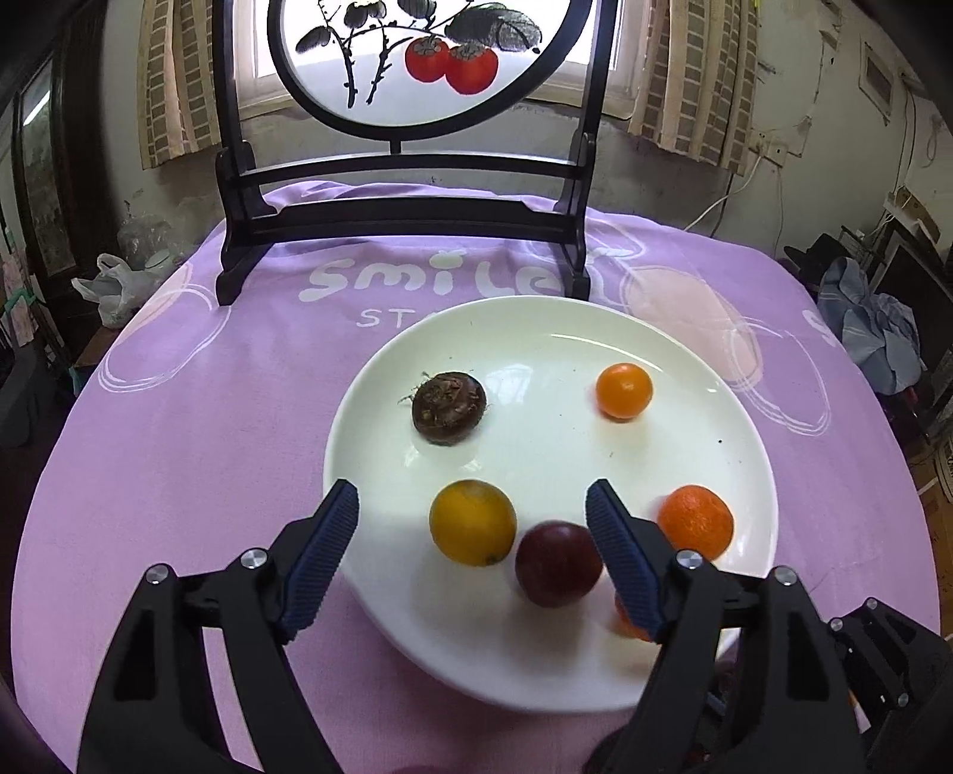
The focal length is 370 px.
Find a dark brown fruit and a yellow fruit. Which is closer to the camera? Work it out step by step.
Dark brown fruit: at (448, 407), depth ~ 19.5 cm
Yellow fruit: at (472, 523), depth ~ 14.1 cm
Comparison: 14.1 < 19.5
Answer: yellow fruit
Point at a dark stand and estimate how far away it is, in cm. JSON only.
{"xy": [404, 214], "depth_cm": 31.9}
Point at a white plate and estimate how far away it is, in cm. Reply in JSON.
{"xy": [595, 323], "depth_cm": 25.3}
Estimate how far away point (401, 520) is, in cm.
17.0
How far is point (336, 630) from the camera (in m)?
0.14
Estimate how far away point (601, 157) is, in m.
0.77
